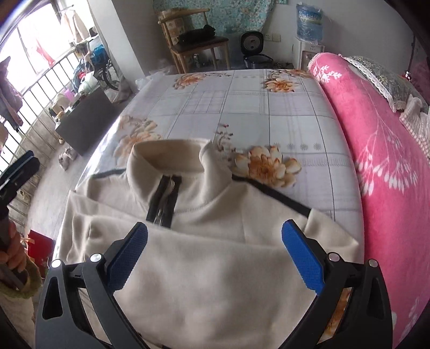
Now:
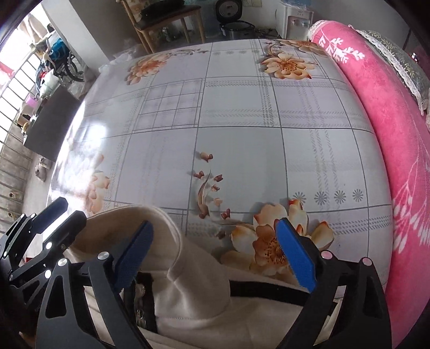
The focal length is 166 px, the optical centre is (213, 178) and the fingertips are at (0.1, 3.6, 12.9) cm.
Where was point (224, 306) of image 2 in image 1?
[227, 184]
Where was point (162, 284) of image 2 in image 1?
[187, 183]
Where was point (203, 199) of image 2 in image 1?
[221, 143]
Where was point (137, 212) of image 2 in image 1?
[182, 142]
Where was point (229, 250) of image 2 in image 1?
[233, 166]
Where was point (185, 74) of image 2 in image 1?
[216, 87]
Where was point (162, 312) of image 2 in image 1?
[181, 206]
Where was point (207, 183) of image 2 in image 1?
[224, 136]
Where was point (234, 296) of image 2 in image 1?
[234, 180]
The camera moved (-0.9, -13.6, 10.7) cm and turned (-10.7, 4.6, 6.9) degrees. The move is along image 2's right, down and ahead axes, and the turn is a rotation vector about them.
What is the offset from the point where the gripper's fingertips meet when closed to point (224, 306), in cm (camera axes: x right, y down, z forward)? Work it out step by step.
Match in image 1: (227, 184)
Lens distortion: too large to triangulate
Estimated depth ≈ 10.4 cm
Right of the camera ≈ 0.9 cm
Down from the camera ≈ 10.3 cm
Offset = (right, down, depth) − fingertips = (0.9, 10.3, 10.4) − (0.1, 3.6, 12.9) = (0.8, 6.7, -2.5) cm
Between the fingers? no
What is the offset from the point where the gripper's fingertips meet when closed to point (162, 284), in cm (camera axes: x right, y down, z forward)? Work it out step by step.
Match in image 1: (187, 183)
Lens distortion: too large to triangulate
Estimated depth ≈ 13.3 cm
Right of the camera ≈ -4.9 cm
Down from the camera ≈ 10.5 cm
Offset = (right, down, depth) − fingertips = (-4.9, 10.5, 13.3) − (0.1, 3.6, 12.9) = (-5.0, 6.9, 0.4) cm
Between the fingers? no
